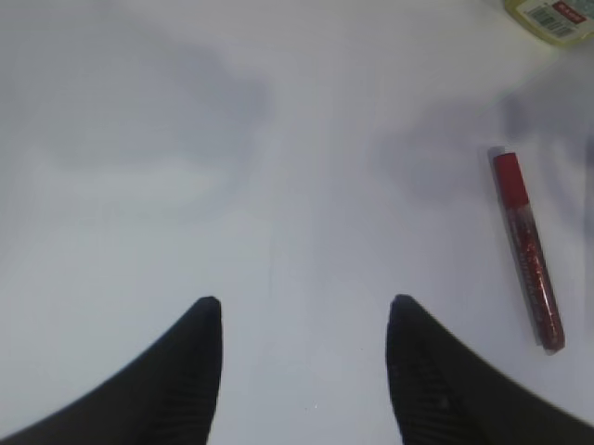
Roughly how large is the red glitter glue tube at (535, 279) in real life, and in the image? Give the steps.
True size ≈ 12.6 cm
Opposite edges: (502, 154), (554, 351)
Size in the image = √((554 - 502)² + (351 - 154)²) = 204 px
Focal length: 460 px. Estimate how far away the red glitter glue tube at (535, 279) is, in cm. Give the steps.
Distance from the camera = focal length · true size / size in the image = 460 · 12.6 / 204 = 28.4 cm
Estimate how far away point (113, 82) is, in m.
0.262
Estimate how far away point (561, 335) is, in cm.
28.3
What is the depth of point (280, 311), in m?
0.278
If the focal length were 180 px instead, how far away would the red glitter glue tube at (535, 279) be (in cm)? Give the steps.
Distance from the camera = focal length · true size / size in the image = 180 · 12.6 / 204 = 11.1 cm
